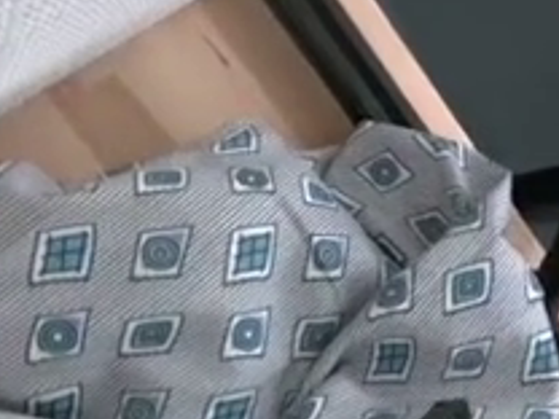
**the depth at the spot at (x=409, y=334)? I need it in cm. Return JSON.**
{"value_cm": 30.8}

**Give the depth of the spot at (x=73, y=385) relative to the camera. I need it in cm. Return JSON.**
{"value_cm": 30.7}

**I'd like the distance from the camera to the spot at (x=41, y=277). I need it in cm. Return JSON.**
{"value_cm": 30.3}

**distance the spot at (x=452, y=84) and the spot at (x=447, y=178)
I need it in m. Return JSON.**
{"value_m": 1.050}

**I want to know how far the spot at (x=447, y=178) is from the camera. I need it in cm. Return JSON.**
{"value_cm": 34.5}

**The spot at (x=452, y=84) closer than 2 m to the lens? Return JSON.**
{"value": true}

